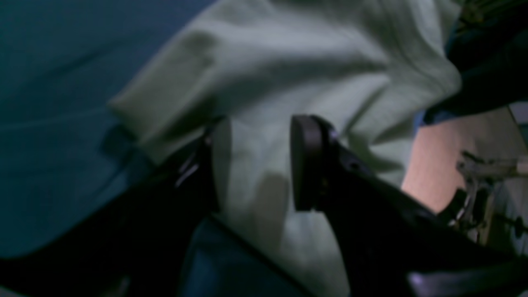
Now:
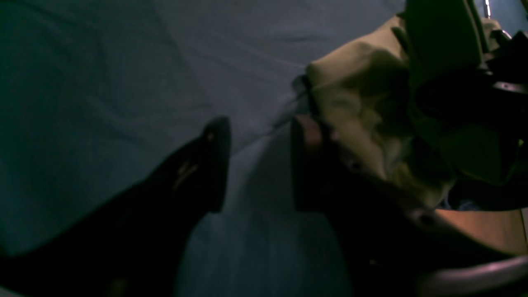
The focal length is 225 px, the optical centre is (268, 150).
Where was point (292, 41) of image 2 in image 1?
[74, 71]
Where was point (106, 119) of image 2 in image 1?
out of view
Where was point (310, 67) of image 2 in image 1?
[116, 110]
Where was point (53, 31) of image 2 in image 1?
out of view
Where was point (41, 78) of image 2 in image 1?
out of view
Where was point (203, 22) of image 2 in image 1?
out of view
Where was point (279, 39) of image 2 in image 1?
[44, 79]
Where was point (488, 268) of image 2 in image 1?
on the gripper
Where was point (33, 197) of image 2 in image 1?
out of view
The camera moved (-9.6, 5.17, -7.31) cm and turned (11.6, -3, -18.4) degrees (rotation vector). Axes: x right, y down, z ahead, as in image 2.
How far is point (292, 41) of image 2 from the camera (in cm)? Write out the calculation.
Match in image 1: (74, 71)
Lens distortion: small
Corrected for the turn = (74, 71) rotated by (-11.6, 3, 18.4) degrees = (130, 72)
Shift in x = 130 - 292 = -162 px
Pixels from centre = 130 - 268 = -138 px
Depth = (focal length * move right - pixels from centre * move ahead) / shift = (225 * (-9.6) - (-138) * (-7.31)) / (-162) = (-2160 - 1008.78) / (-162) = -3168.78 / (-162) = 19.6 cm
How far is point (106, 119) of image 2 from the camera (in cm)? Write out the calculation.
Match in image 1: out of view, so can't triangulate
Estimated depth: about 13.0 cm
